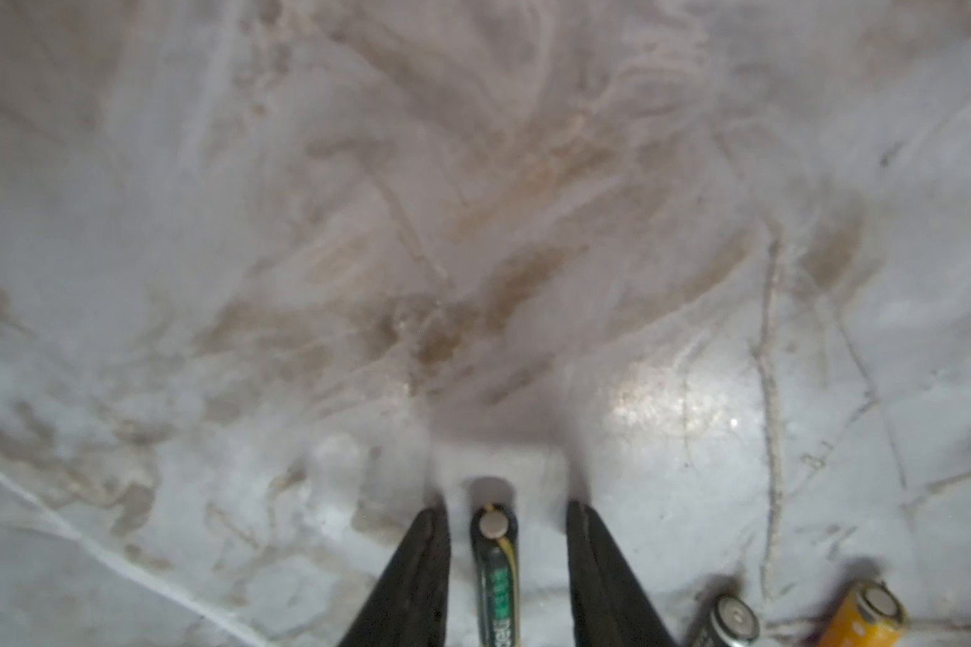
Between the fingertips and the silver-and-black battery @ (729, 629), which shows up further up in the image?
The fingertips.
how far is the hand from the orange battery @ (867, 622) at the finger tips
8.5 centimetres.
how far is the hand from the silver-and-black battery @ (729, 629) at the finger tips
5.7 centimetres.
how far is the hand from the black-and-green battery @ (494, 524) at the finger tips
0.7 centimetres.
